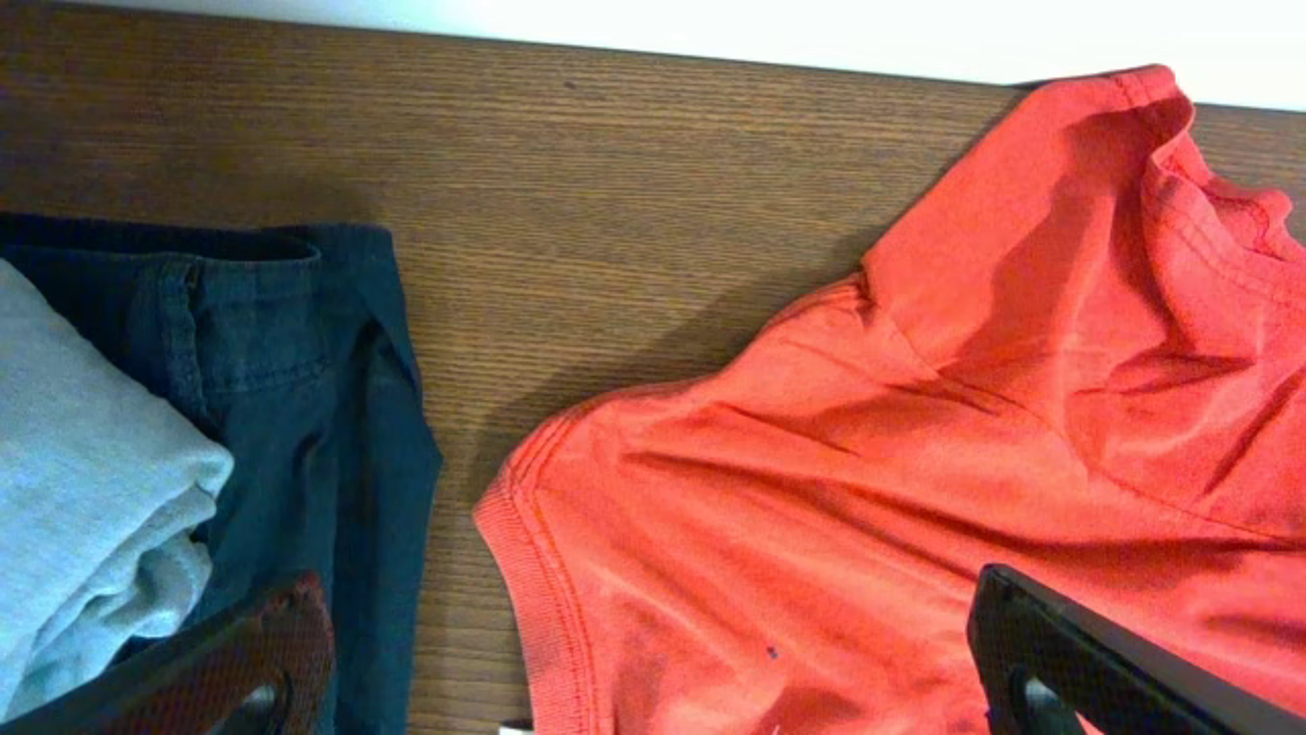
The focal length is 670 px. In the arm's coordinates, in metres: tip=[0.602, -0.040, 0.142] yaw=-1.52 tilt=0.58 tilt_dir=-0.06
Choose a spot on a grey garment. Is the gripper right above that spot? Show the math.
Grey garment: pixel (115, 472)
Spot straight below the gripper: (623, 512)
Gap right in the image: about -0.123 m
Gap up in the image: about 0.015 m
Image right, in the arm's axes = (cos(yaw), sin(yaw)) = (cos(-1.52), sin(-1.52)) = (0.051, -0.999)
Image up, in the arm's axes = (-sin(yaw), cos(yaw)) = (0.999, 0.051)
Move = gap right * image right + gap up * image up = -0.123 * (0.051, -0.999) + 0.015 * (0.999, 0.051) = (0.009, 0.124) m
Target = tip + move = (0.602, -0.040) + (0.009, 0.124) = (0.611, 0.084) m
Distance to move = sqrt(0.009^2 + 0.124^2) = 0.124 m
Lined up (within 0.02 m)? 0.124 >= 0.02, so no
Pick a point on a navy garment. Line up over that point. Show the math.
Navy garment: pixel (252, 319)
Spot straight below the gripper: (623, 512)
Gap right in the image: about -0.108 m
Gap up in the image: about 0.058 m
Image right, in the arm's axes = (cos(yaw), sin(yaw)) = (cos(-1.52), sin(-1.52)) = (0.051, -0.999)
Image up, in the arm's axes = (-sin(yaw), cos(yaw)) = (0.999, 0.051)
Move = gap right * image right + gap up * image up = -0.108 * (0.051, -0.999) + 0.058 * (0.999, 0.051) = (0.052, 0.111) m
Target = tip + move = (0.602, -0.040) + (0.052, 0.111) = (0.654, 0.071) m
Distance to move = sqrt(0.052^2 + 0.111^2) = 0.123 m
Lined up already (within 0.02 m)? 0.123 >= 0.02, so no
